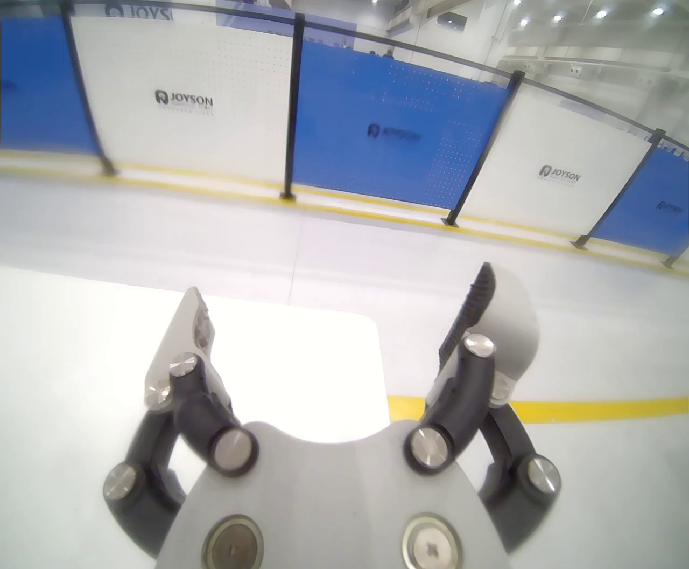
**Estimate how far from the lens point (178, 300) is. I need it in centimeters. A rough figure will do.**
45 cm

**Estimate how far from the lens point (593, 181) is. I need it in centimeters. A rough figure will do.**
205 cm

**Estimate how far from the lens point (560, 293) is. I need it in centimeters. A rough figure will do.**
173 cm

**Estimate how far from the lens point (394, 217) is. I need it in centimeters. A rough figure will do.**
208 cm

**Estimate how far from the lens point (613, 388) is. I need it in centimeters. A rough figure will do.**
122 cm

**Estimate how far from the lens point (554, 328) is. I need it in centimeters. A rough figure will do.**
148 cm

